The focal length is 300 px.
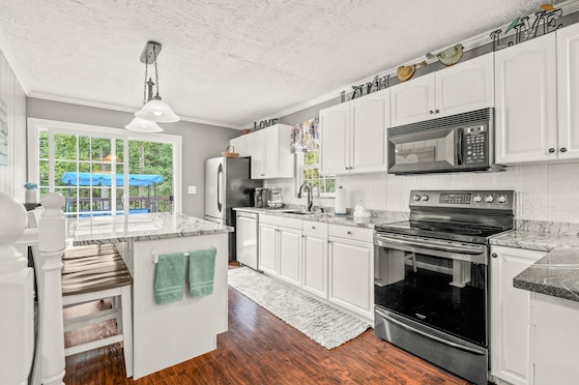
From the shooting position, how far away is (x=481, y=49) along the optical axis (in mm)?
2415

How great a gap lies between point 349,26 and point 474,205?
5.44ft

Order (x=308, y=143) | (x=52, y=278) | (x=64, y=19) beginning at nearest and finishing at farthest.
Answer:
(x=52, y=278) → (x=64, y=19) → (x=308, y=143)

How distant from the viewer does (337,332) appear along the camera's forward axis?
97.4 inches

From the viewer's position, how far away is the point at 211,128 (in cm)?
525

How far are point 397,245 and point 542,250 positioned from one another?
831 mm

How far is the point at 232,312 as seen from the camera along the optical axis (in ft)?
9.40

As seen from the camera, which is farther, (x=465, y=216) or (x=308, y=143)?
(x=308, y=143)

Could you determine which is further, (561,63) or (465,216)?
(465,216)

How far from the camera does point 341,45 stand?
2.52 meters

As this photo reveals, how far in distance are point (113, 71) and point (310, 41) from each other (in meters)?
2.07

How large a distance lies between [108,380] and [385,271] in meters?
2.00

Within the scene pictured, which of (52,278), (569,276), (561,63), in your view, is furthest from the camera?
(561,63)

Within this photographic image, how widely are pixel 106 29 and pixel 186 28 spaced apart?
24.1 inches

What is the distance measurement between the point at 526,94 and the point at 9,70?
13.9 feet

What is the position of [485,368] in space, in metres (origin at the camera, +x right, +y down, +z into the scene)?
(1.14, 1.03, 1.81)

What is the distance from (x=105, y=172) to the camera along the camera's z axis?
4.22 m

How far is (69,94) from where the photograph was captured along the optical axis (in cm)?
377

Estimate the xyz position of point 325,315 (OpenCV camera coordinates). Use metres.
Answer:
(0.33, 1.12, 2.80)

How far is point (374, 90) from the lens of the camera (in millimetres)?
3151

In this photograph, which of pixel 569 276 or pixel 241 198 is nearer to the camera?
pixel 569 276

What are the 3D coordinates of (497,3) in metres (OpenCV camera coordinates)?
(1.35, -1.23, 1.96)

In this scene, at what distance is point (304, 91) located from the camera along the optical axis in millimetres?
3703
